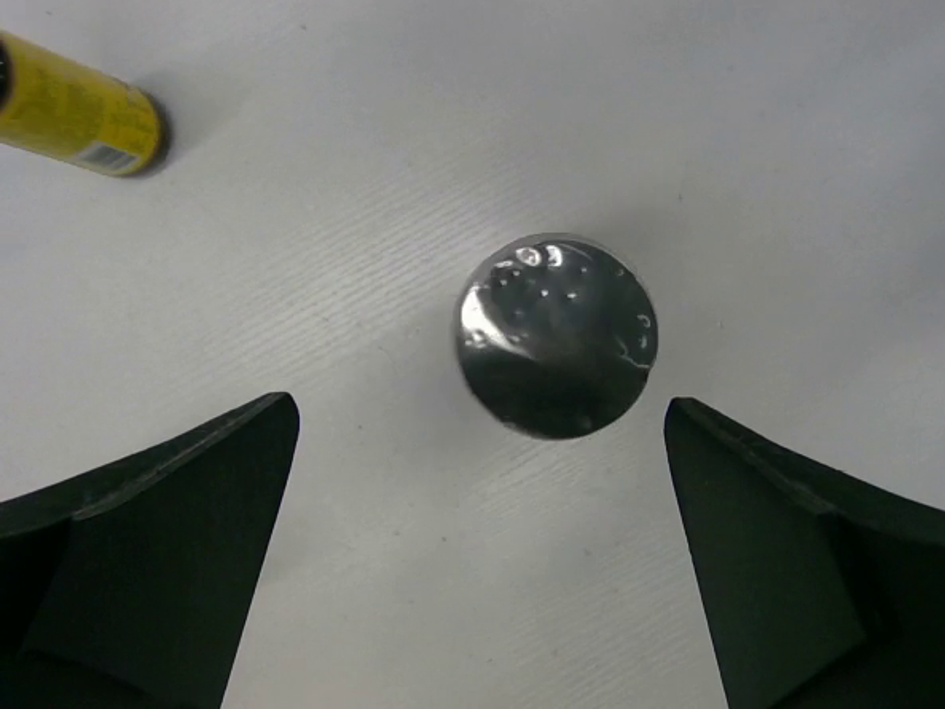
How far apart sideways are the gripper tips and the tiny yellow-labelled bottle near (x=66, y=110), and in what direction? -> Left by 15.8 cm.
Give the along-axis distance from the fingertip plane to the tiny yellow-labelled bottle near (x=66, y=110). -> Roughly 12.8 cm.
